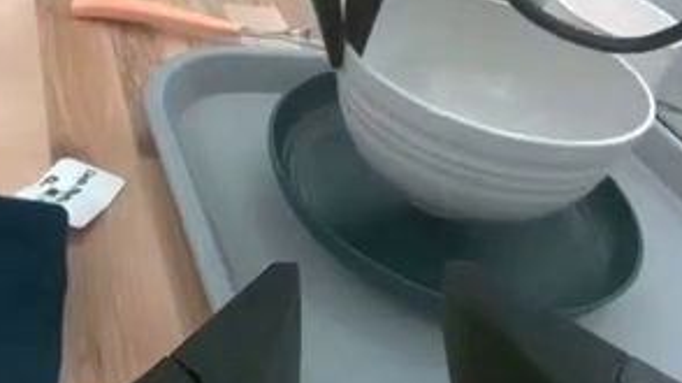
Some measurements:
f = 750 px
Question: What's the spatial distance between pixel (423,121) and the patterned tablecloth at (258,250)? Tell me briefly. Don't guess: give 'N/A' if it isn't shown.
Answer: N/A

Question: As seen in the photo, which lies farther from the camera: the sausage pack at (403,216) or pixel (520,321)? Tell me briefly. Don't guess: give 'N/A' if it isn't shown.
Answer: N/A

